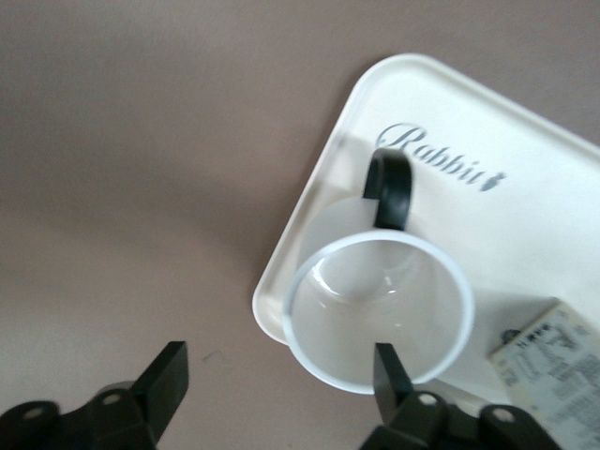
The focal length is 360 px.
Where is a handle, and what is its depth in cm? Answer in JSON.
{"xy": [388, 185], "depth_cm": 16.8}
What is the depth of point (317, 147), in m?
0.24
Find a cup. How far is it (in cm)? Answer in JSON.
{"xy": [371, 283], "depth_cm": 26.4}
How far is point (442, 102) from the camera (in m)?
0.22
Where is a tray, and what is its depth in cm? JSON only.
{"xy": [507, 187], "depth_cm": 23.9}
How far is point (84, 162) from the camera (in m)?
0.25
